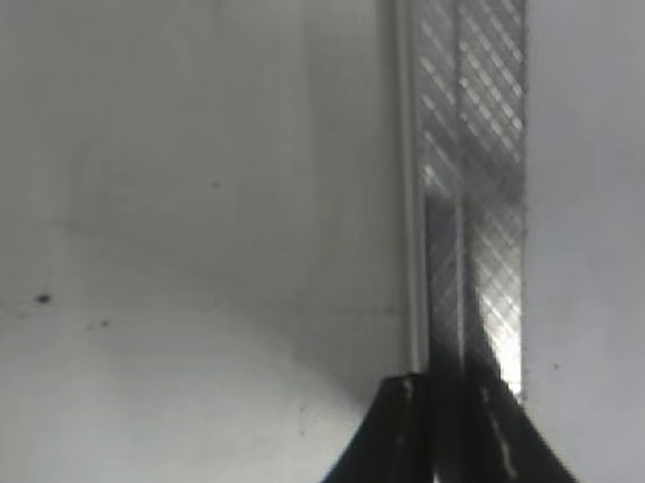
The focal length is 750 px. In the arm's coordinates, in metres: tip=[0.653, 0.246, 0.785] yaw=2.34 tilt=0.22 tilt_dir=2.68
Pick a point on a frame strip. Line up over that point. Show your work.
Frame strip: at (470, 124)
Spot straight below the gripper: (424, 431)
Gap right in the picture ~ 0.005 m
Gap up in the picture ~ 0.052 m
Picture right, in the arm's axes = (cos(yaw), sin(yaw)) = (cos(2.34), sin(2.34)) = (-0.696, 0.718)
Picture up, in the arm's axes = (-sin(yaw), cos(yaw)) = (-0.718, -0.696)
Move = gap right * picture right + gap up * picture up = 0.005 * (-0.696, 0.718) + 0.052 * (-0.718, -0.696) = (-0.041, -0.033) m
New position = tip + move = (0.653, 0.246) + (-0.041, -0.033) = (0.612, 0.213) m
Distance to move = sqrt((-0.041)**2 + (-0.033)**2) = 0.053 m
Lined up to begin with (within 0.02 m)? 0.053 >= 0.02, so no
